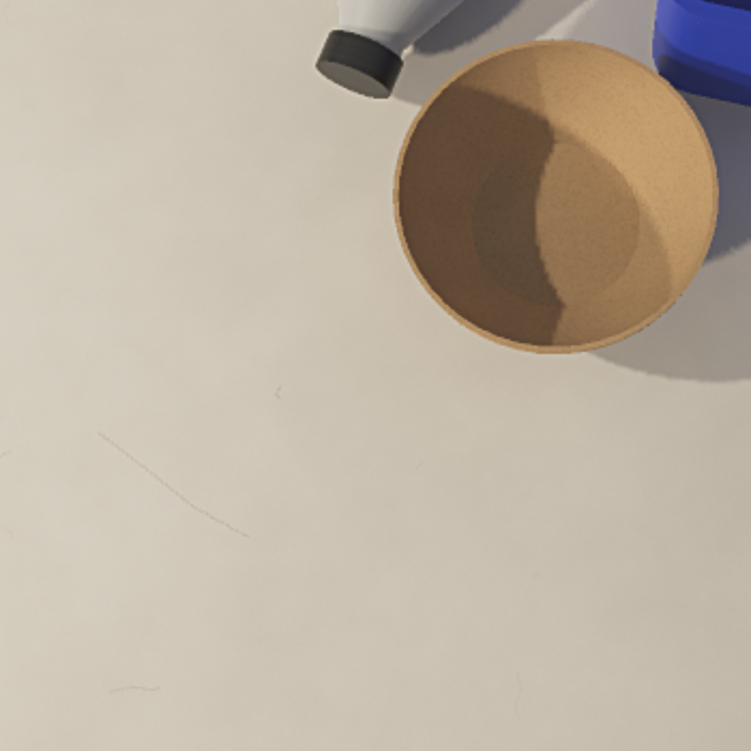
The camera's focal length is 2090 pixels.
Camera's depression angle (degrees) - 78 degrees
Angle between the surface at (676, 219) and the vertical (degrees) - 37 degrees
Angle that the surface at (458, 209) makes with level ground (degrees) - 45 degrees
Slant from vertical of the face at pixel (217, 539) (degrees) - 90 degrees
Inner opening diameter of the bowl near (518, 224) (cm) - 11.2 cm
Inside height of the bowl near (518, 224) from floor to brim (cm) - 4.3 cm
